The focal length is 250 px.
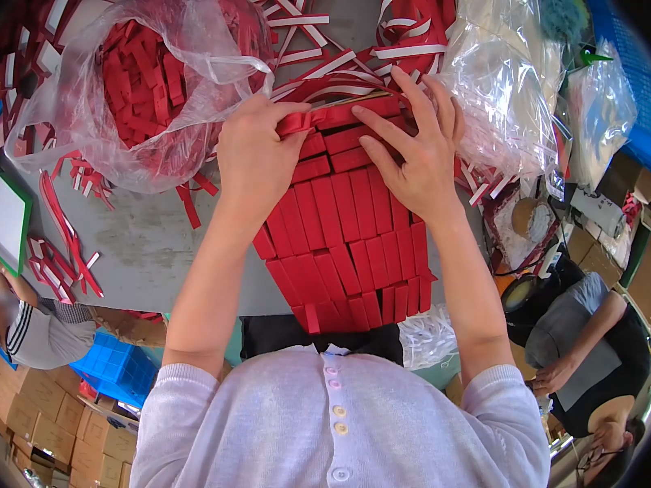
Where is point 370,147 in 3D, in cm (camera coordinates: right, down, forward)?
(4.4, -9.3, 22.9)

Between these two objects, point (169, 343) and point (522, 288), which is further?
point (522, 288)

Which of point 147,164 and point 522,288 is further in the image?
point 522,288

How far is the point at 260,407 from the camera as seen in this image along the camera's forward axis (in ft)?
0.614

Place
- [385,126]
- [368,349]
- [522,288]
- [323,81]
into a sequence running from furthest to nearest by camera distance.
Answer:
[522,288] → [368,349] → [323,81] → [385,126]

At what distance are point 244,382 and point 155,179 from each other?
25.5 cm

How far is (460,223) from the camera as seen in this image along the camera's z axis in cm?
24.7

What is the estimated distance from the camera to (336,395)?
21.3 centimetres

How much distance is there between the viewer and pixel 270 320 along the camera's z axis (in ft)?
1.630

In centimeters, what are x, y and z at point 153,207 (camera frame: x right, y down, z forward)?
(-29.5, -6.4, 35.8)

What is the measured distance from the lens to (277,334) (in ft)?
1.426

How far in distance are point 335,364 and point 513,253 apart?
0.446 meters

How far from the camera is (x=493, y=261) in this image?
0.466 m

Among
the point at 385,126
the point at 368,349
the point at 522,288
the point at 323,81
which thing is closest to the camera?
the point at 385,126

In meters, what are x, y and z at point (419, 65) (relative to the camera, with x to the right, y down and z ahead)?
(0.106, -0.197, 0.212)

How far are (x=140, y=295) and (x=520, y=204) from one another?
846 millimetres

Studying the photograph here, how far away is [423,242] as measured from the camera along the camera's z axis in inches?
13.01

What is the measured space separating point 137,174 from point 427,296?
0.455 meters

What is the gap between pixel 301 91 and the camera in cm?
24.1

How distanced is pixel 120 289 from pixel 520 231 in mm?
911

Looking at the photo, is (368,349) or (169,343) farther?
(368,349)

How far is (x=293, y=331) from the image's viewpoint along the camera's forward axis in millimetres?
426

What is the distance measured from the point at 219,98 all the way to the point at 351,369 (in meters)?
0.323
